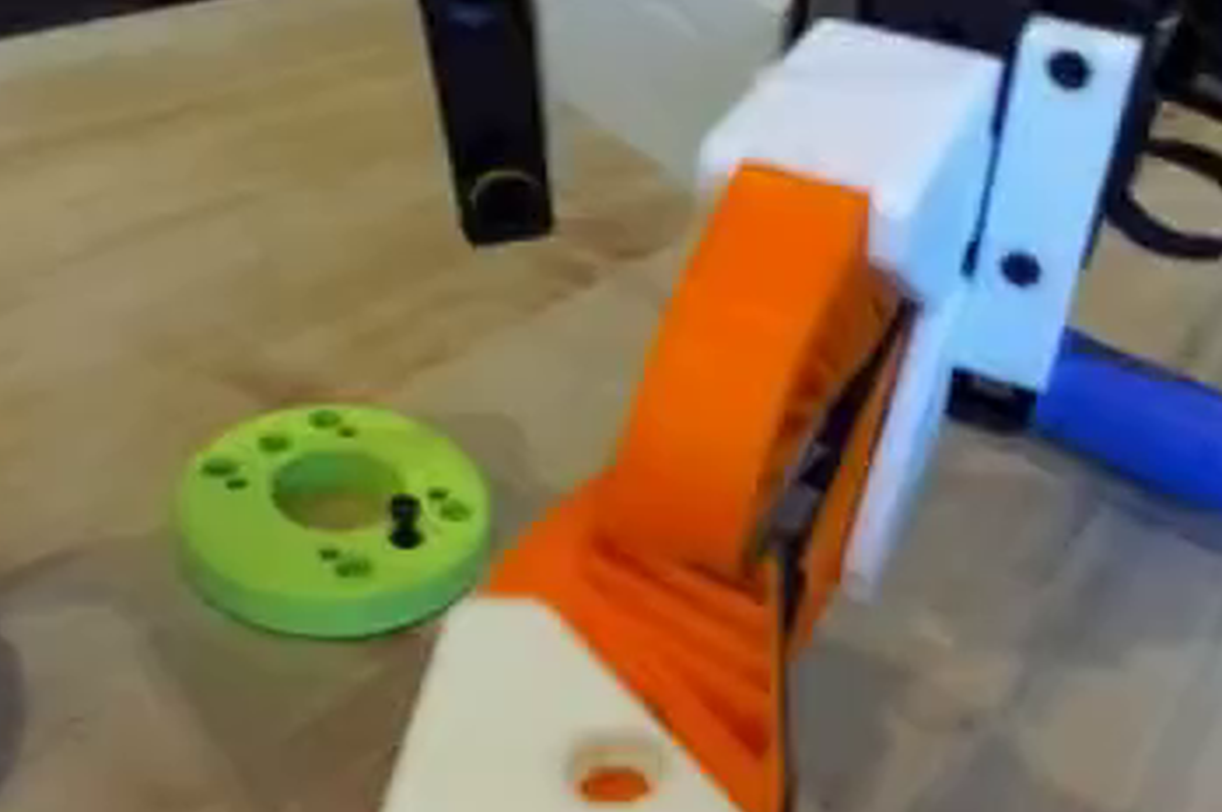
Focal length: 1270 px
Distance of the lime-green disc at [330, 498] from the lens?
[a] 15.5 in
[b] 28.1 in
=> a
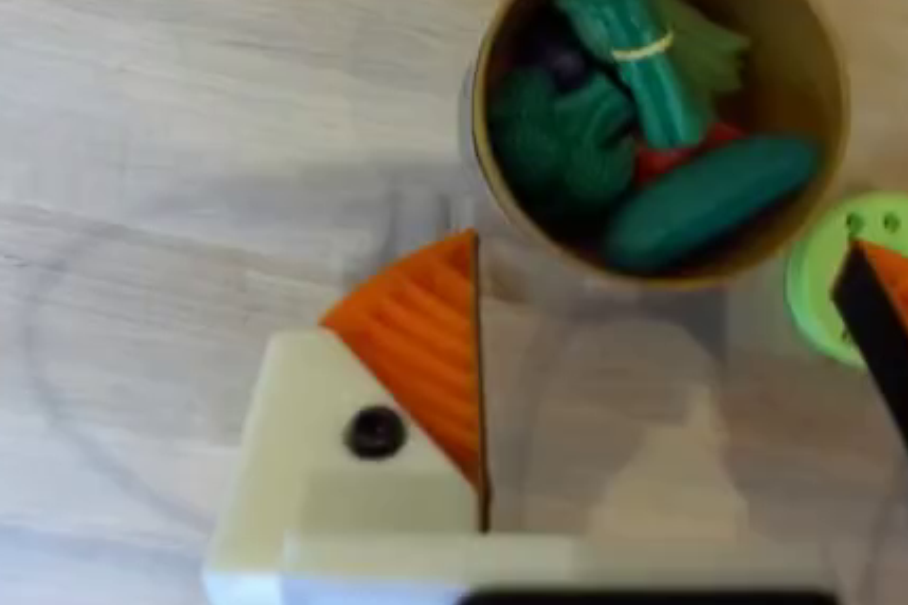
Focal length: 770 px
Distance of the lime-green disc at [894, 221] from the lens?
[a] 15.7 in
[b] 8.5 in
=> a
